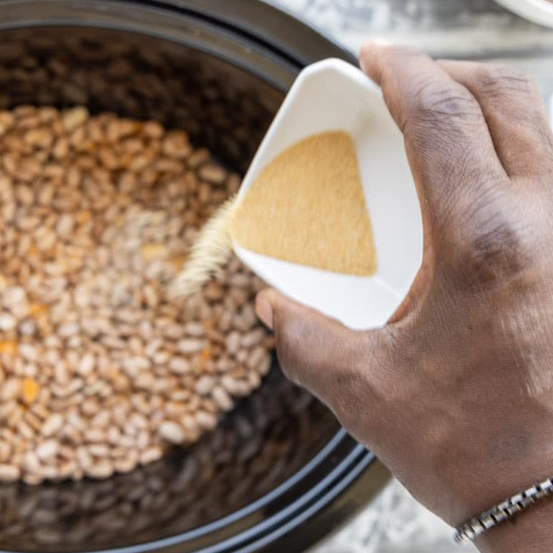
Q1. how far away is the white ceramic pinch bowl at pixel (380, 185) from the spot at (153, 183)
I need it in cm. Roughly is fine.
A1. ~13 cm.

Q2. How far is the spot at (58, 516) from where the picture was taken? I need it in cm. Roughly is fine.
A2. ~52 cm.

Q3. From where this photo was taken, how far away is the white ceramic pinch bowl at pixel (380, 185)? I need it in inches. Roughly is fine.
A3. ~18 in.

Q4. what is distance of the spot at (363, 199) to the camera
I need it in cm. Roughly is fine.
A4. ~46 cm.

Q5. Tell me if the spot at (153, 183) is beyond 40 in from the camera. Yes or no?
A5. No.

